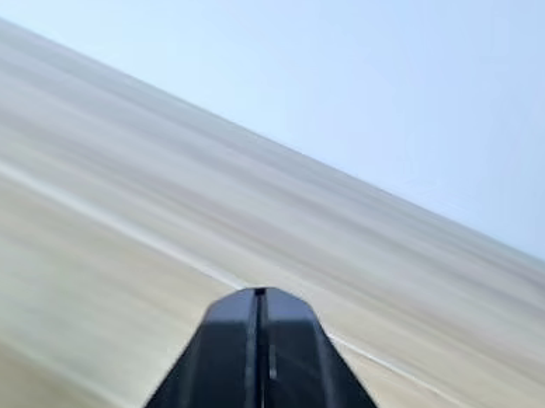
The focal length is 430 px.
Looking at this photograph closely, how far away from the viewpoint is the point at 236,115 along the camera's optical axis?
61.7 cm

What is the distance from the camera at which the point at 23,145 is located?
33.7 centimetres

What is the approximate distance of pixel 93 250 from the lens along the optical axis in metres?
0.257

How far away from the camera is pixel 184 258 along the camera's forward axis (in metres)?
0.288

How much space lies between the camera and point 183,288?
0.259 m

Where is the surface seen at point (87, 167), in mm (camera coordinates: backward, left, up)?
(-347, 153, 31)

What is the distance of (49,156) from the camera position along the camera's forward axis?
338 millimetres

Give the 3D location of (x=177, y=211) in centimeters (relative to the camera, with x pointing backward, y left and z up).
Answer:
(-34.3, 7.7, -0.5)

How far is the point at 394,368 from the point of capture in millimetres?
274

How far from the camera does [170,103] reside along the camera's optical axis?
0.626 meters

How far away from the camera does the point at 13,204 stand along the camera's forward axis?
0.874 ft
